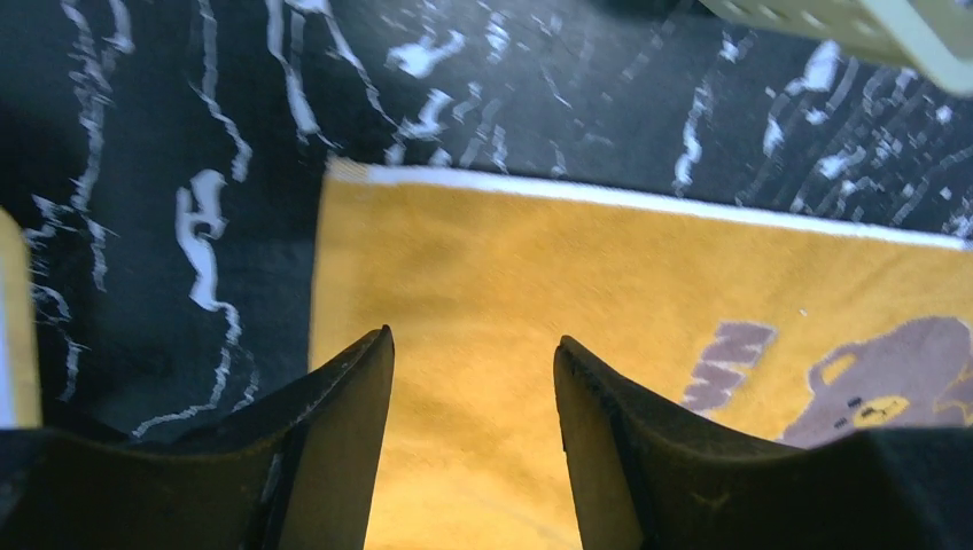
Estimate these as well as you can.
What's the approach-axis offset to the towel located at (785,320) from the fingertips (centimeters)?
I'd say 7.3 cm.
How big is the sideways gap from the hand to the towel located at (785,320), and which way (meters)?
0.167 m right.
